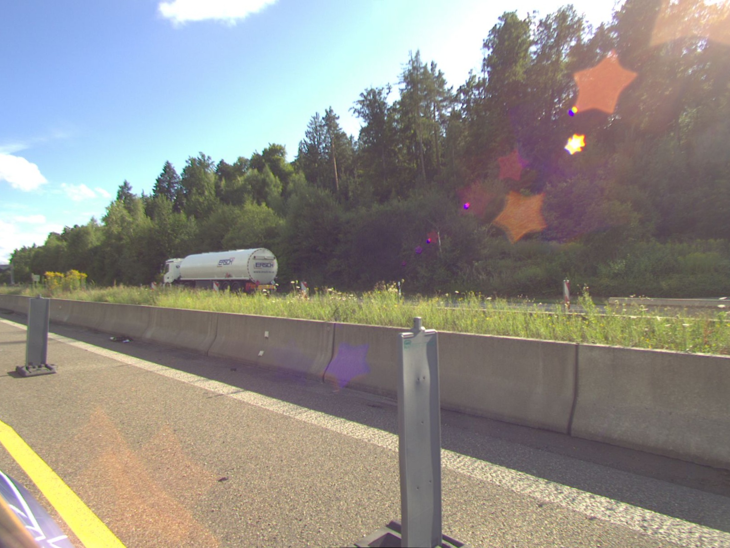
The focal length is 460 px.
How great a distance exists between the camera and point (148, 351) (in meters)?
10.0

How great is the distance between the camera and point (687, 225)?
35.7 metres

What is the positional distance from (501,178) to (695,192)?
64.2ft

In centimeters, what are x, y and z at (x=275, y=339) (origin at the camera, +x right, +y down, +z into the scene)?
(-149, 108, 773)

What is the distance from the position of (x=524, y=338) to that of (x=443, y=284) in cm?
2654

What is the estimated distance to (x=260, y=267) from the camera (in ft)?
92.2

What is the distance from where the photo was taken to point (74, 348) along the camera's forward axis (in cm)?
1053

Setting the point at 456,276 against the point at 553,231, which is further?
the point at 553,231

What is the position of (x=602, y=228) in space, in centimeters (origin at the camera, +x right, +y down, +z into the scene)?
(1358, -253, 2547)

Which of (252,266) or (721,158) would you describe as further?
(721,158)

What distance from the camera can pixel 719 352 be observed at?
3.84 metres

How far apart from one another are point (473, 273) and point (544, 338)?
2565cm

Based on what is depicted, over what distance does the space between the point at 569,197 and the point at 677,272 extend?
48.0 feet

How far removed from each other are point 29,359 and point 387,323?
7536 millimetres

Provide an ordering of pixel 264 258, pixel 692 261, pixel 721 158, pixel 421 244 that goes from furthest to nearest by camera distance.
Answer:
pixel 721 158, pixel 421 244, pixel 264 258, pixel 692 261

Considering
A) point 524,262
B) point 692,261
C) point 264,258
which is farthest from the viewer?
point 524,262

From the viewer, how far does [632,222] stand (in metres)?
25.1

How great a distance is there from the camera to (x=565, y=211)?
118ft

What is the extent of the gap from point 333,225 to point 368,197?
30.3 meters

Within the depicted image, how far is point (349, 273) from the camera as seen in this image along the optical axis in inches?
1524

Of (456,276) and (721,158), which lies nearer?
(456,276)

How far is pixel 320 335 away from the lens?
6.88 metres

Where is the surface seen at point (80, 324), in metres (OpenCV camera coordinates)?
(-9.34, 1.61, 15.32)
